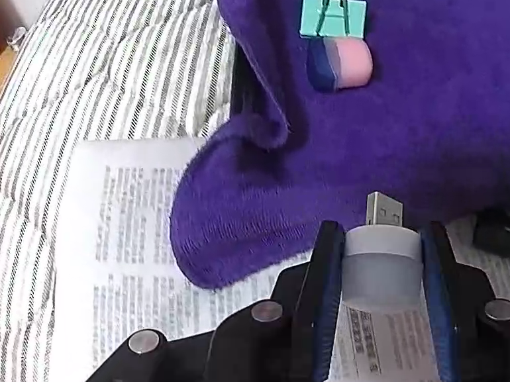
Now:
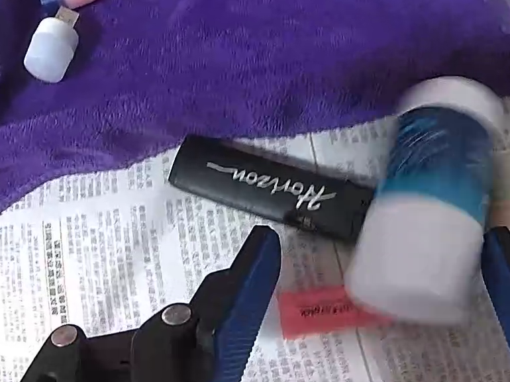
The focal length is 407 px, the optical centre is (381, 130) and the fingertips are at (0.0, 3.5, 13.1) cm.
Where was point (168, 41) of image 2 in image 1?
[443, 131]
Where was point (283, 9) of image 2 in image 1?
out of view
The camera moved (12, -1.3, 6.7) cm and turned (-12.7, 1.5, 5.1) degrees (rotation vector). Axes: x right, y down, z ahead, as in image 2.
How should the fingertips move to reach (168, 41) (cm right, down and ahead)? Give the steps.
Match in image 1: (443, 131)
Lens distortion: too large to triangulate
Estimated depth: about 15.9 cm
Right of the camera: about -9.4 cm
Down from the camera: about -3.9 cm
Offset = (right, down, depth) - fingertips = (-9.4, -3.9, 15.9) - (0.0, 3.5, 13.1) = (-9.4, -7.4, 2.8) cm
Would closing now pinch that exact spot? no
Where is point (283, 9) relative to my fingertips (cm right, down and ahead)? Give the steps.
Match in image 1: out of view, so can't triangulate
Estimated depth: about 17.3 cm
Right of the camera: about -4.4 cm
Down from the camera: about -5.4 cm
Offset = (right, down, depth) - fingertips = (-4.4, -5.4, 17.3) - (0.0, 3.5, 13.1) = (-4.4, -8.9, 4.2) cm
Would closing now pinch that exact spot? no
